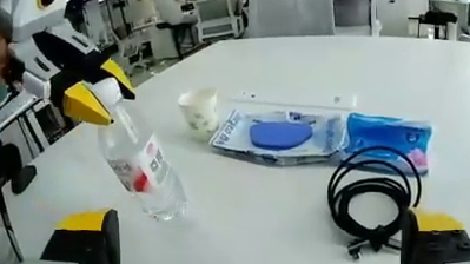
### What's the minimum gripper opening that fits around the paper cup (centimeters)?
about 6.5 cm

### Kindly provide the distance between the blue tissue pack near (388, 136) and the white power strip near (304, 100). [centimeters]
about 24.5 cm

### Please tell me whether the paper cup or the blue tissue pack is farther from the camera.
the paper cup

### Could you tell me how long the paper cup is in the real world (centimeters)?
about 10.1 cm

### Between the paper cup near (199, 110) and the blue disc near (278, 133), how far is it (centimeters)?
about 15.0 cm

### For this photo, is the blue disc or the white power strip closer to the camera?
the blue disc

